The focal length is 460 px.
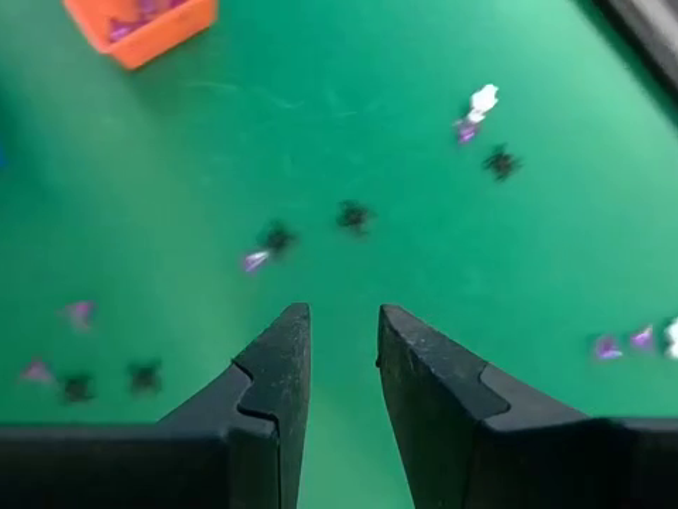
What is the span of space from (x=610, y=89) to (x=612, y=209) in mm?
116

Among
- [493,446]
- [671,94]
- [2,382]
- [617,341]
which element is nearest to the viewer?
[493,446]

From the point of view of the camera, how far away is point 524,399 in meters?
0.066

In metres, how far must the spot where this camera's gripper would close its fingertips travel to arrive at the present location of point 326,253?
0.284

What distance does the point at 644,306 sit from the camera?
416 mm

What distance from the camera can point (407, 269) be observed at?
0.399 meters

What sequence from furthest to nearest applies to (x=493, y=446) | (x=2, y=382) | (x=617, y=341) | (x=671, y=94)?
(x=671, y=94), (x=617, y=341), (x=2, y=382), (x=493, y=446)

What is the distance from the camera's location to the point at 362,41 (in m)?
0.424

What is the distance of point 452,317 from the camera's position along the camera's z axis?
397mm

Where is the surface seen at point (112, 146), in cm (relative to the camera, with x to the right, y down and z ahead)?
(-19.7, -9.4, 38.5)

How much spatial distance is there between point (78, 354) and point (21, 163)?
0.560 feet

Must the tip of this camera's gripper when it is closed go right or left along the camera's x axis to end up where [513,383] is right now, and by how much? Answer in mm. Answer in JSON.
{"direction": "right", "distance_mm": 22}

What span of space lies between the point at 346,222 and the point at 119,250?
19.3 cm

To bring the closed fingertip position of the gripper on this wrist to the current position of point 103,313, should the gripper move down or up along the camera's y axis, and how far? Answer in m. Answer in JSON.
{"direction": "down", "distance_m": 0.030}

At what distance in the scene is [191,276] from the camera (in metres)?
0.378

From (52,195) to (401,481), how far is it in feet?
1.227

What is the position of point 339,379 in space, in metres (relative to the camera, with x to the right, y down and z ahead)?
(0.000, 0.102, 0.379)

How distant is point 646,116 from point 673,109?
0.091 feet

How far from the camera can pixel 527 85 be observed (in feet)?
1.426

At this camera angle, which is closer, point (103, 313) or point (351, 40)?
point (103, 313)

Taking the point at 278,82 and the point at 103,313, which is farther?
the point at 278,82

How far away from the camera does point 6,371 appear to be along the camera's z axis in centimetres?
35.0

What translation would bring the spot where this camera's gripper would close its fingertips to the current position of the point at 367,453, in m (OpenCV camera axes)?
(0.019, 0.142, 0.264)

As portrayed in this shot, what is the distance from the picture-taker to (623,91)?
444mm

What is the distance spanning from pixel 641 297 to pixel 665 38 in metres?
0.243

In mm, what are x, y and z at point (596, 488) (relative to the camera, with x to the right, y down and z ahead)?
(22, 20, 40)
